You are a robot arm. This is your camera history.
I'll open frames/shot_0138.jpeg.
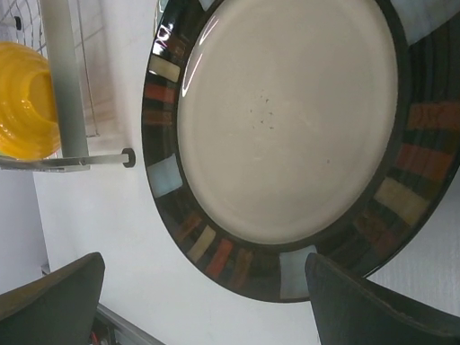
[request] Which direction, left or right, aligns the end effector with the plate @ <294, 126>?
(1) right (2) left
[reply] (1) right
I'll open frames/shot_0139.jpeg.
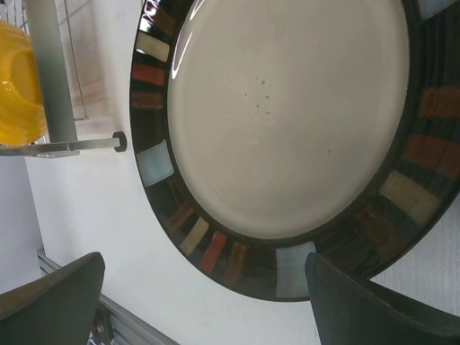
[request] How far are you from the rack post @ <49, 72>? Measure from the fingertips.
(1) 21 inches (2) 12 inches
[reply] (2) 12 inches
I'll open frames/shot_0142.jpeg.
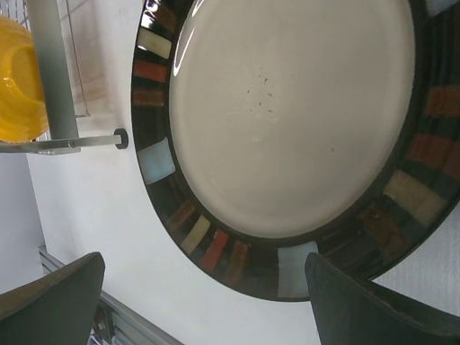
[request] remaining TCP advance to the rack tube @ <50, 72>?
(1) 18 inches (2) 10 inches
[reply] (2) 10 inches
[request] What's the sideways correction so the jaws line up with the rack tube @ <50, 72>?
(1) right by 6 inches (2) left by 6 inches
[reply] (2) left by 6 inches
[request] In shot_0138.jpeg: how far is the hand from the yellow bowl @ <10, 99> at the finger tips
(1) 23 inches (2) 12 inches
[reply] (2) 12 inches
